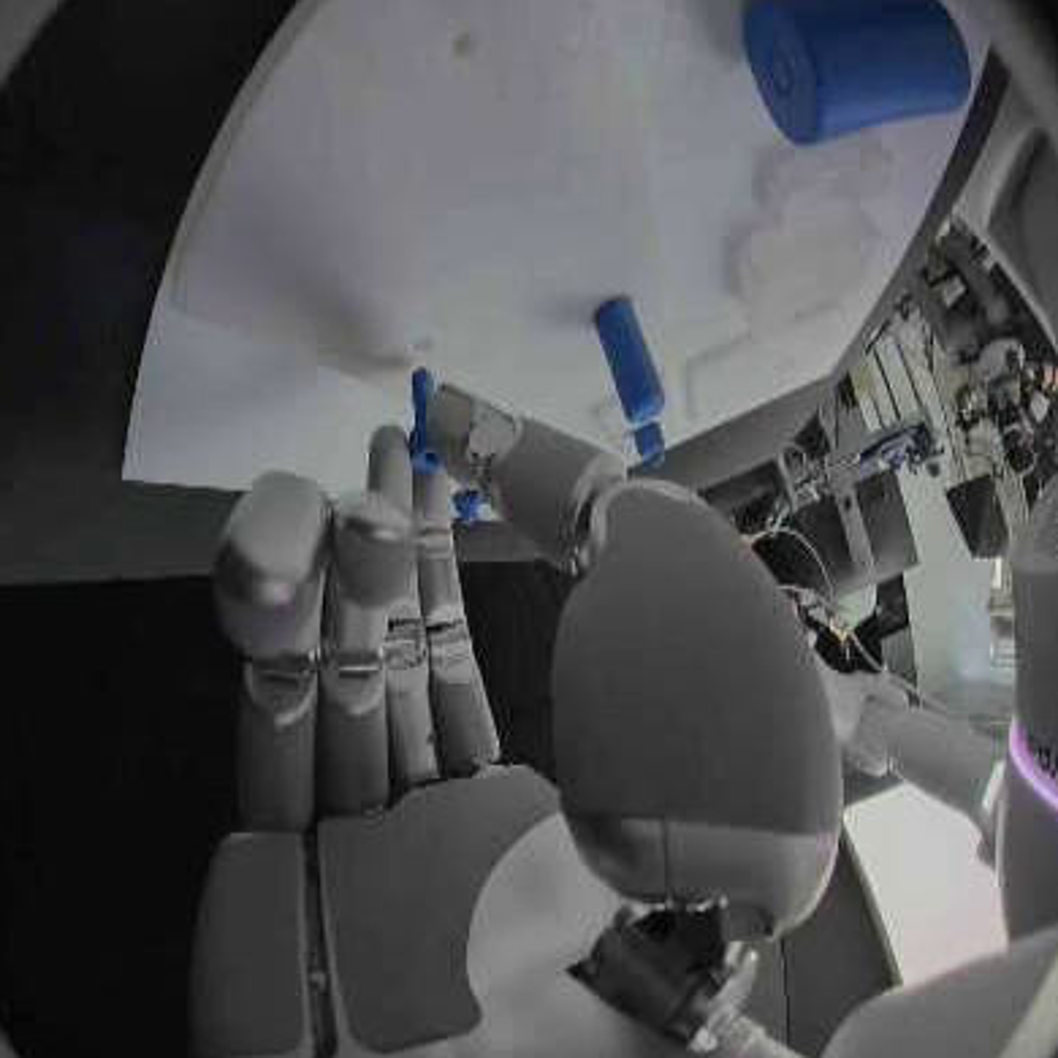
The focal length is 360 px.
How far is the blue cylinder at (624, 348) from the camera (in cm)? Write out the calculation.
Physical size ~ 4.2 cm
Edge pixels: (607, 301), (650, 418)
Apparent size = sqrt((650 - 607)**2 + (418 - 301)**2) = 125 px
Depth = focal length * physical size / apparent size = 360 * 4.2 / 125 = 12.1 cm
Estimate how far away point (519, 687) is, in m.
1.435
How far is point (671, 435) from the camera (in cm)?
31.6
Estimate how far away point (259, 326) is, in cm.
8.6
